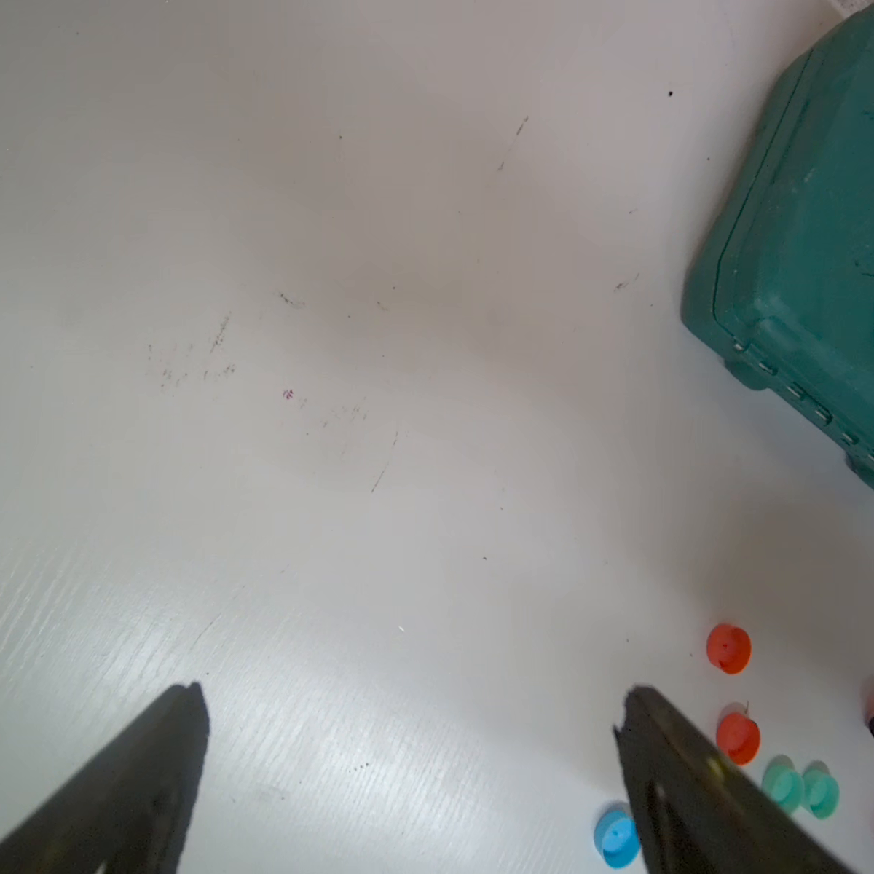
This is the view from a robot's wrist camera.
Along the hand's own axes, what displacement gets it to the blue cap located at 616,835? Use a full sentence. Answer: Shift 11.7 cm to the right, 23.0 cm down and 9.0 cm forward.
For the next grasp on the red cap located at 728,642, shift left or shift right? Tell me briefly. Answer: That's right.
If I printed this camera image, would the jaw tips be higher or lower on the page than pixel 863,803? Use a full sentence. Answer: The jaw tips are higher in the camera image.
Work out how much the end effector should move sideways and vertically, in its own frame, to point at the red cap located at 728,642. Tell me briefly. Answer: Go 19.3 cm to the right and 15.2 cm down.
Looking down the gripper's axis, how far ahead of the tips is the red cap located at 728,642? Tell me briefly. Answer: 15.0 cm in the pointing direction.
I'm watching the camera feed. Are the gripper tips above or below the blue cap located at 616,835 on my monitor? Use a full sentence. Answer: The gripper tips appear above the blue cap located at 616,835 in the picture.
